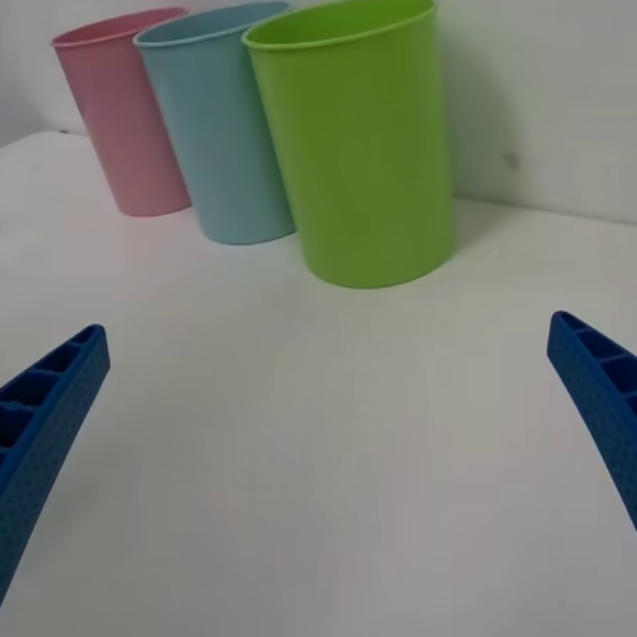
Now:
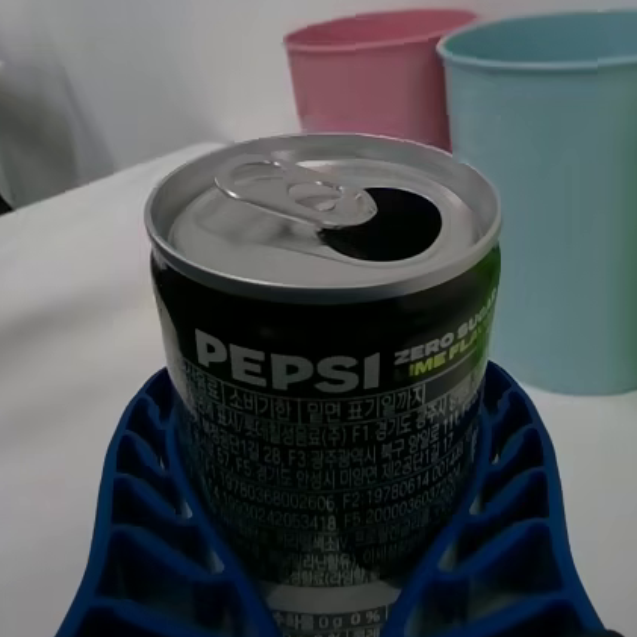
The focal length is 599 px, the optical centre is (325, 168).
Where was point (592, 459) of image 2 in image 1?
[250, 272]
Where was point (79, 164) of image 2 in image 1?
out of view
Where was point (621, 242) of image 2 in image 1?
[251, 141]
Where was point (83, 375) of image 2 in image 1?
out of view
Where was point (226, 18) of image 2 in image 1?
[37, 21]
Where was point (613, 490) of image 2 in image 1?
[254, 283]
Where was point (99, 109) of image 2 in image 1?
out of view
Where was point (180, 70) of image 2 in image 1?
[10, 68]
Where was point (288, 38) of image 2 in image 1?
[61, 35]
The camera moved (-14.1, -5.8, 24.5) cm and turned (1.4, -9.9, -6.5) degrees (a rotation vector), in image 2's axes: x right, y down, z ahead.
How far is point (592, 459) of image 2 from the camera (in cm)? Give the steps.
In image 1: (250, 272)
Lens distortion: small
With the camera's turn undone = (250, 272) rotated by (-1.4, 9.9, 6.5) degrees = (342, 283)
Shift in x = 342 - 592 = -250 px
Pixels from centre = 342 - 325 = 17 px
Depth = (focal length * move right - pixels from centre * move ahead) / shift = (599 * (-14.1) - 17 * 24.5) / (-250) = (-8445.9 - 416.5) / (-250) = -8862.4 / (-250) = 35.4 cm
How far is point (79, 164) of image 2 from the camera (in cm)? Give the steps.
In image 1: out of view, so can't triangulate
Depth ~ 167.0 cm
